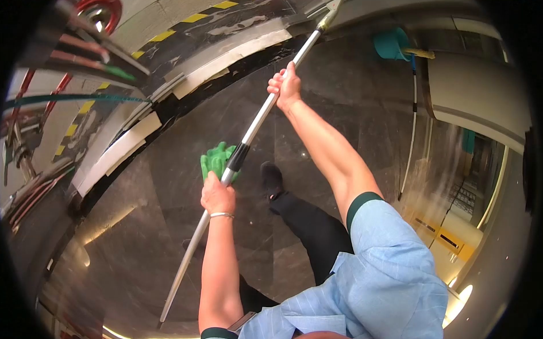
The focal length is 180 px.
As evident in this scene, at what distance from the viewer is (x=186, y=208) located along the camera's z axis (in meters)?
0.801

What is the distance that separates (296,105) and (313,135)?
89 mm

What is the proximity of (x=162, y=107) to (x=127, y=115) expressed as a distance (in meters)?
0.165

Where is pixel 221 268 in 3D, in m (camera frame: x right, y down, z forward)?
(-0.102, 0.203, 0.311)

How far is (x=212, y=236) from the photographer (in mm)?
364

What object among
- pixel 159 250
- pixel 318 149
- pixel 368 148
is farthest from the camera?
pixel 368 148

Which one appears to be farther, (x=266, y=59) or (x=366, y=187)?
(x=266, y=59)

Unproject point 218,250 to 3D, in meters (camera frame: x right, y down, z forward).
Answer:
(-0.113, 0.174, 0.337)

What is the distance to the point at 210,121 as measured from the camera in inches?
27.76

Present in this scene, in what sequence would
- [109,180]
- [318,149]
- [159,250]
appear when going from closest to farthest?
[318,149], [109,180], [159,250]

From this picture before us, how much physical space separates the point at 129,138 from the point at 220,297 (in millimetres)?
710

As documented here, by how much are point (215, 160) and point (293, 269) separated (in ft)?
3.921

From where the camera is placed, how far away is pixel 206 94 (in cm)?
65.2

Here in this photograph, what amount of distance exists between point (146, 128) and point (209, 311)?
699 millimetres

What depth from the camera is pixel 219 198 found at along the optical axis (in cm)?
40.2

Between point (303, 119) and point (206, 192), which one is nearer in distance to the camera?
point (303, 119)

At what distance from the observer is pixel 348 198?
0.283 m

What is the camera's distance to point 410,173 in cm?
165.8

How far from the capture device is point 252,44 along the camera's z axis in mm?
636

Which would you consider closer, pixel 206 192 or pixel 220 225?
pixel 220 225

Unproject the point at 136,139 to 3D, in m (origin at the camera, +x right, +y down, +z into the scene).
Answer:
(-0.576, -0.133, 0.587)

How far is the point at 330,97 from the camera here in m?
0.863

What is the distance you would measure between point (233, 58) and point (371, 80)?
0.915m
